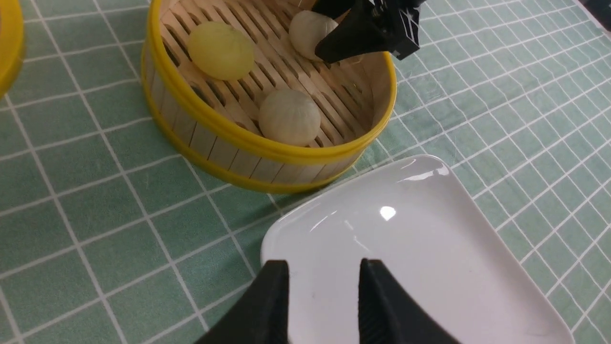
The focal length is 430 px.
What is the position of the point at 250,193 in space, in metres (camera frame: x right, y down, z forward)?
(-0.050, 0.014, 0.369)

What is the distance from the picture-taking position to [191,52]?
358 mm

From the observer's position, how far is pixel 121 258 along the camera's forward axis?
12.00 inches

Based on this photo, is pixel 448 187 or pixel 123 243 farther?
pixel 448 187

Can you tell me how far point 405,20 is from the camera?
1.153 ft

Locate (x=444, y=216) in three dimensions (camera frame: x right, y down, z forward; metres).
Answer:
(0.136, 0.040, 0.434)

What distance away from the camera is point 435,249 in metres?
0.411

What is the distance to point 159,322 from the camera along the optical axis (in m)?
0.294

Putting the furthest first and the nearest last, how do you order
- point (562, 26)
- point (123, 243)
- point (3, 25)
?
point (562, 26) > point (3, 25) > point (123, 243)

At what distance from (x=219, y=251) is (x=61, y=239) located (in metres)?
0.107

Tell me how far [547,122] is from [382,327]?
2.025ft

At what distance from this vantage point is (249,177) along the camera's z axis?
35.6 cm

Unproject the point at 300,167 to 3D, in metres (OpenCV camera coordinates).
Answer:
(-0.006, -0.008, 0.345)

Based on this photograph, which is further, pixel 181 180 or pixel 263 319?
pixel 181 180

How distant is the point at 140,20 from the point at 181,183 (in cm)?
17.7

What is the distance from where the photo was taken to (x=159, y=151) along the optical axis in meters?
0.356

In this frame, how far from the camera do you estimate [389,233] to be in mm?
398

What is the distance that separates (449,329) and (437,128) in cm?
23.3

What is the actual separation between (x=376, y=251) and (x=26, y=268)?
0.264 m

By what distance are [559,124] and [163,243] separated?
1.852 feet

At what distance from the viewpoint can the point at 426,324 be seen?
83 millimetres

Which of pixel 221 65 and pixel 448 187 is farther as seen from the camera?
pixel 448 187

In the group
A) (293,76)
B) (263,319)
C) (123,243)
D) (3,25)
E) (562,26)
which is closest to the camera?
(263,319)
